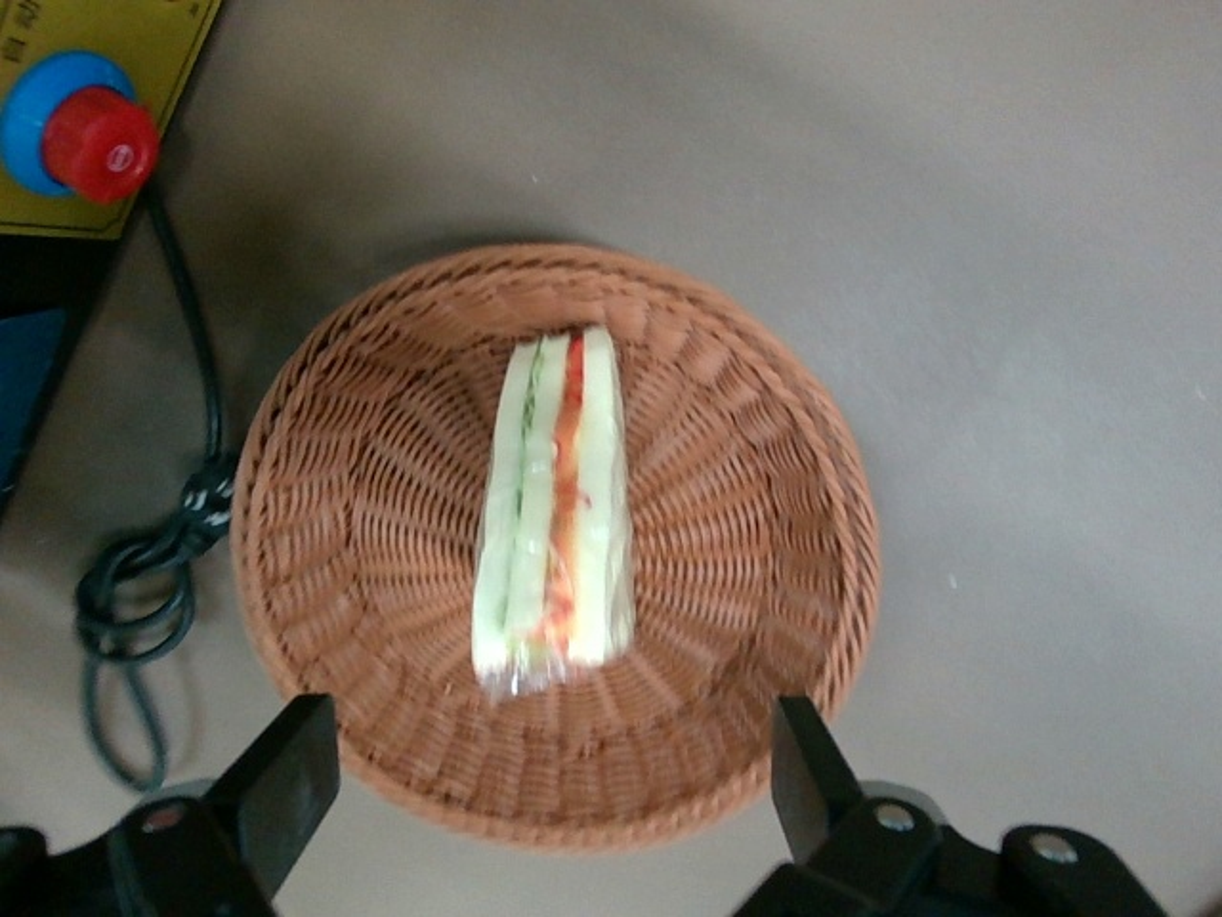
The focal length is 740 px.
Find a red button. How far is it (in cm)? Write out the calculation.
Position in the image: (100, 138)
Opposite edges: (72, 190), (127, 100)
Size in pixels = √((127 - 72)² + (190 - 100)²) = 105 px
Actual size ≈ 4.0 cm
Distance = focal length × actual size / size in pixels = 740 × 4.0 / 105 = 28.2 cm
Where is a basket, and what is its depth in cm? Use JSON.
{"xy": [358, 501], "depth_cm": 37.4}
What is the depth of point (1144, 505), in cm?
35.5
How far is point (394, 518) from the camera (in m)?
0.374
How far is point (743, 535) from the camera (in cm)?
35.8
